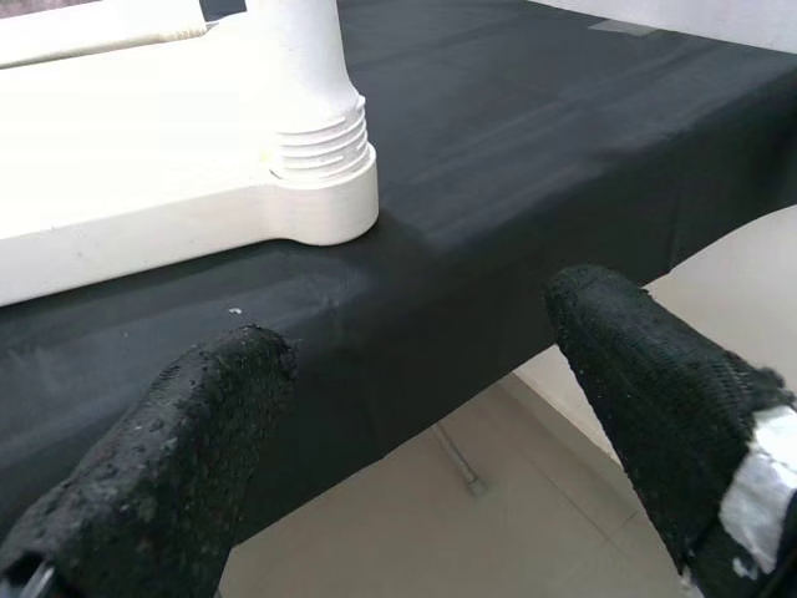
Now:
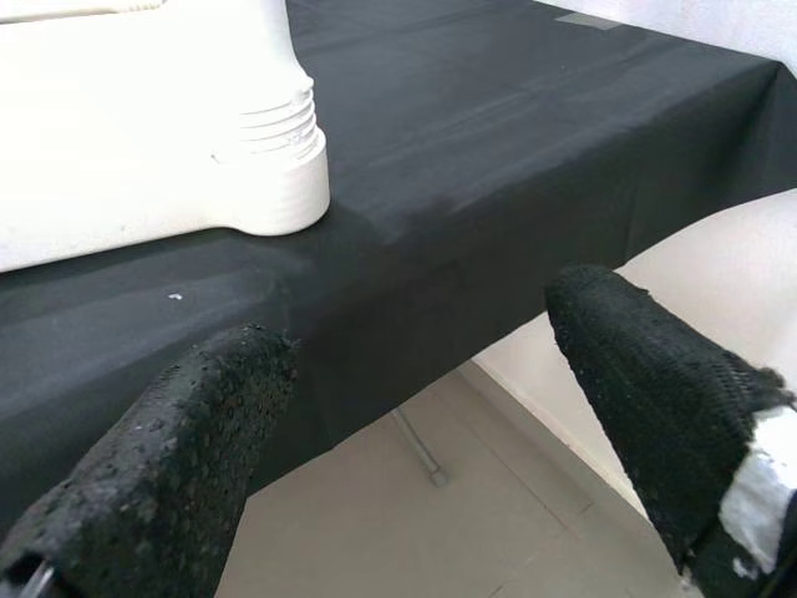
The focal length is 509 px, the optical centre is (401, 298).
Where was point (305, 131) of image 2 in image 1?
[358, 147]
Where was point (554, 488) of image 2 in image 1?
[595, 499]
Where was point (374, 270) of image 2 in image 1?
[422, 280]
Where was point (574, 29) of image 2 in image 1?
[609, 36]
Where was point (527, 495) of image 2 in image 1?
[567, 505]
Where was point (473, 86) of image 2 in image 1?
[511, 98]
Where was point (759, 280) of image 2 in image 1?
out of view
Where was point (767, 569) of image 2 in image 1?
on the gripper
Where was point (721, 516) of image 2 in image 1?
on the gripper
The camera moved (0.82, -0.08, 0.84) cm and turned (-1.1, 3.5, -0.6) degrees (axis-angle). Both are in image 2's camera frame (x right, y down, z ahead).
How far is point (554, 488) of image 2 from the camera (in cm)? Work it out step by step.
In image 1: (595, 499)
Lens distortion: small
Without the rotation = (595, 499) rotated by (1.1, -3.5, 0.6) degrees = (557, 486)
Disparity in x = 557 - 554 = 3 px, too small to triangulate
Depth ≈ 83.0 cm
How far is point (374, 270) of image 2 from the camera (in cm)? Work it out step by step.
In image 1: (422, 280)
Lens distortion: small
Without the rotation = (422, 280) rotated by (1.1, -3.5, 0.6) degrees = (391, 270)
Disparity in x = 391 - 374 = 17 px
Pixels from centre = 391 - 401 = -10 px
Depth = (focal length * move right - pixels from centre * move ahead) / disparity = (509 * 0.82 - (-10) * 0.84) / 17 = (417.38 - (-8.4)) / 17 = 425.78 / 17 = 25.0 cm
